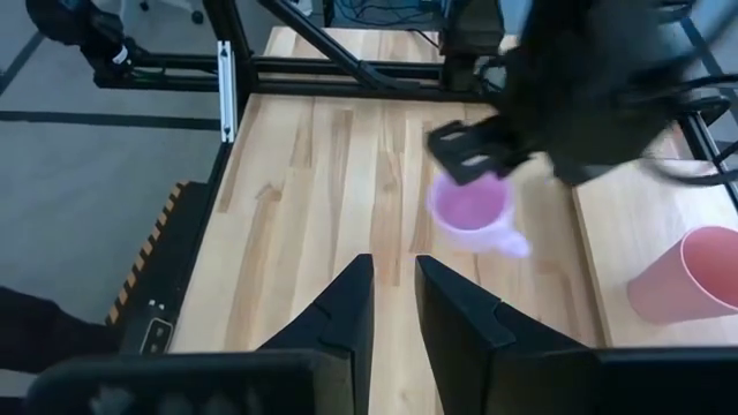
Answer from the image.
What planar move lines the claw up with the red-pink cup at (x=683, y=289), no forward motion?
281 millimetres to the right, then 136 millimetres down
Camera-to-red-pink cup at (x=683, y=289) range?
Approximately 343 millimetres
